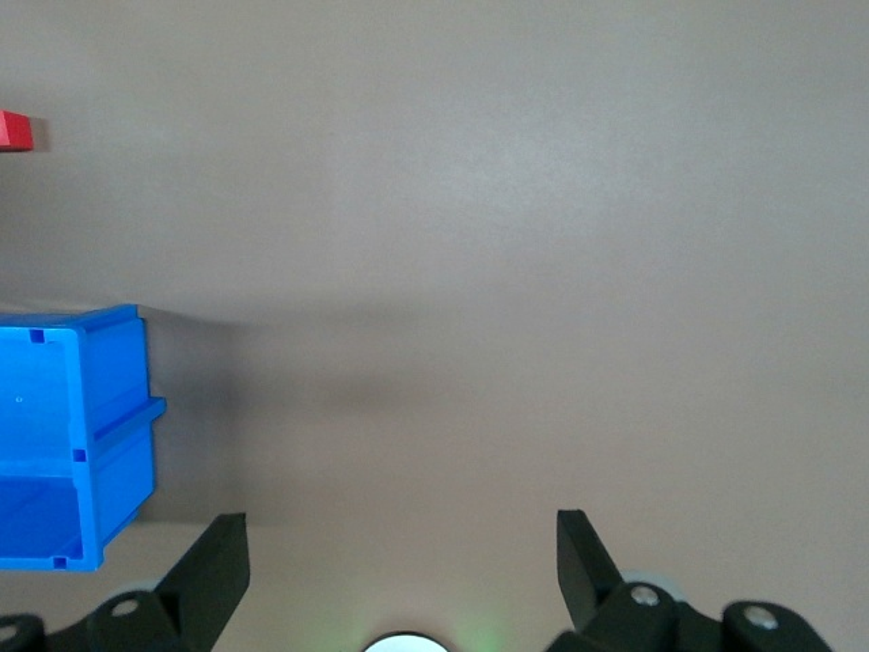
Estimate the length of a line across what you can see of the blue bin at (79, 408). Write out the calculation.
Real size ≈ 25.3 cm
Opposite edges: (82, 314), (82, 569)
Size in pixels = 569 - 314 = 255 px
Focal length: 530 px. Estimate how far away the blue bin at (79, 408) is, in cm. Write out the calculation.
Distance = focal length * real size / size in pixels = 530 * 25.3 / 255 = 52.6 cm
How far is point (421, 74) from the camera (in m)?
0.573
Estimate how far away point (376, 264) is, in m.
0.612
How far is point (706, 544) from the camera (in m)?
0.680
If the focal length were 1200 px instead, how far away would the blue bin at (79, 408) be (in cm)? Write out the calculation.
Distance = focal length * real size / size in pixels = 1200 * 25.3 / 255 = 119.1 cm
